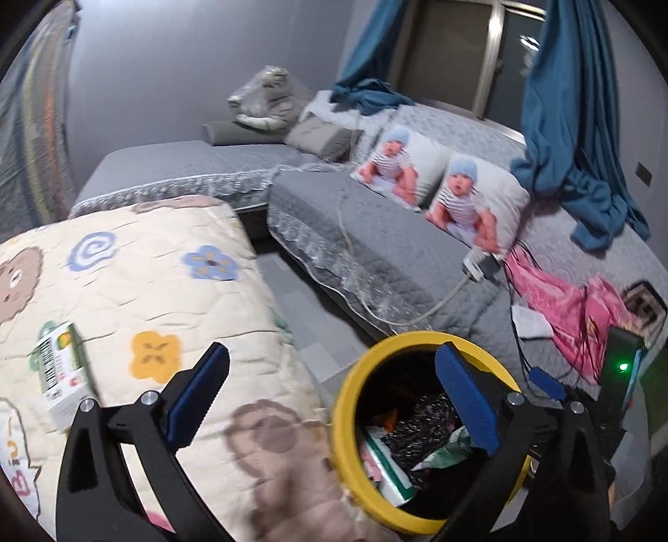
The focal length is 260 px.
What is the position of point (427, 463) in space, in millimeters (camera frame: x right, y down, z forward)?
(144, 300, 296)

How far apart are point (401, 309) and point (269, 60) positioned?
2030 millimetres

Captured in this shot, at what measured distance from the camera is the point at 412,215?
1.00 m

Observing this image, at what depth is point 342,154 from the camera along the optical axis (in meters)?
1.44

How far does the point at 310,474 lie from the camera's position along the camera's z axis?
156 millimetres

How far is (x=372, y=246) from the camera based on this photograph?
0.75 meters

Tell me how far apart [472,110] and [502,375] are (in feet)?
5.72

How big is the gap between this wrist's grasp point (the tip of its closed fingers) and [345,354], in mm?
829

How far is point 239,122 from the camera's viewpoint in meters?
1.49

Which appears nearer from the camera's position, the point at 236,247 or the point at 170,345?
the point at 170,345

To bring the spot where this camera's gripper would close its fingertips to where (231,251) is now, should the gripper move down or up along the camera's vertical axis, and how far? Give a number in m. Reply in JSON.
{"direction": "up", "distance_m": 0.065}

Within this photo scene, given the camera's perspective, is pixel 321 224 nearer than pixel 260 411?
No

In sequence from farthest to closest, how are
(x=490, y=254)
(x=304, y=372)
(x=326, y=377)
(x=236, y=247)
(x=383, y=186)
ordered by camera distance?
(x=383, y=186) → (x=326, y=377) → (x=490, y=254) → (x=236, y=247) → (x=304, y=372)

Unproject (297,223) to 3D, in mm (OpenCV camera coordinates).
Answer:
(-145, -189, 994)

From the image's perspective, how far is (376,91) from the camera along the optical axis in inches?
53.61

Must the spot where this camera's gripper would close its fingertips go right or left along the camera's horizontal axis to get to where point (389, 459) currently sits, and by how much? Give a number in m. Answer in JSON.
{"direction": "right", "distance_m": 0.079}

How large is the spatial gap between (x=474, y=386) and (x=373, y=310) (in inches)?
27.84

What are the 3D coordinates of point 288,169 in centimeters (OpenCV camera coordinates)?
(-22.2, -49.0, 115.6)

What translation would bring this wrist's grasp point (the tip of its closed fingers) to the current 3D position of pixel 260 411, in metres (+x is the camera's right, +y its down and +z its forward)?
(-0.062, 0.083, 0.055)

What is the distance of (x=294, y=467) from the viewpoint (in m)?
0.16

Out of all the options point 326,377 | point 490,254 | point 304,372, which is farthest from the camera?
point 326,377

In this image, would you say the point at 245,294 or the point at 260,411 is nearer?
the point at 260,411

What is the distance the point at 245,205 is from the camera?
108.6 centimetres

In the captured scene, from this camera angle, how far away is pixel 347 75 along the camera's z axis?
4.403 feet

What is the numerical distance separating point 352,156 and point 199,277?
137.5cm

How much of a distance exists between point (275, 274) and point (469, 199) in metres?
0.92

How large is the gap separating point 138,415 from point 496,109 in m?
1.95
